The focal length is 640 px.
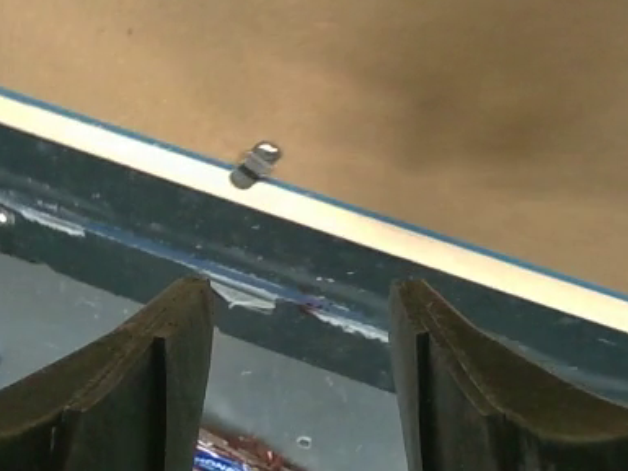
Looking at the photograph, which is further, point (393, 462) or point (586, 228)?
point (393, 462)

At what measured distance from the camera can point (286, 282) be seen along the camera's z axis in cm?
27.5

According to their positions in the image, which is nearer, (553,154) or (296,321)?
(553,154)

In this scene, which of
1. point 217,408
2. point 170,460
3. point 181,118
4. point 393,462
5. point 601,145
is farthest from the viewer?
point 217,408

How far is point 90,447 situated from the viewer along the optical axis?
74 millimetres

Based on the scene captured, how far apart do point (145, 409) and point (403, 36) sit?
0.318 feet

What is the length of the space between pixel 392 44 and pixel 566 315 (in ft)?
0.41

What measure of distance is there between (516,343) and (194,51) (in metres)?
0.16

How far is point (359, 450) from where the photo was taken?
0.41 meters

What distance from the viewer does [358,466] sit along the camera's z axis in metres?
0.44

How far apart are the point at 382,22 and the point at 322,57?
20 mm

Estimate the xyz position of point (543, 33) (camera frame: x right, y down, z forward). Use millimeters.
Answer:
(48, -42, 130)

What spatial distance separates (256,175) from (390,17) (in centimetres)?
7.0

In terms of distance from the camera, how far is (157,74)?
0.600 feet

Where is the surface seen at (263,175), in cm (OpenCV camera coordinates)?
(-1.5, -1.8, 19.3)

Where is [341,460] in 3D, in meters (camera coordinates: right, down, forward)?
(0.019, 0.153, 0.443)

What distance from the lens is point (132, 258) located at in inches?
12.01

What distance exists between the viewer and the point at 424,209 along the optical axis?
0.19m

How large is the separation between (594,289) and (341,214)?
79 millimetres

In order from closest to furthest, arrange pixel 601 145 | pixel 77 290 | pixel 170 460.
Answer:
1. pixel 170 460
2. pixel 601 145
3. pixel 77 290

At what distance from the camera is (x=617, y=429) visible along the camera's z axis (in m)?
0.06

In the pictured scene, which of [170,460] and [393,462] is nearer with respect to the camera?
[170,460]

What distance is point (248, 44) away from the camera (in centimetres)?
16.2
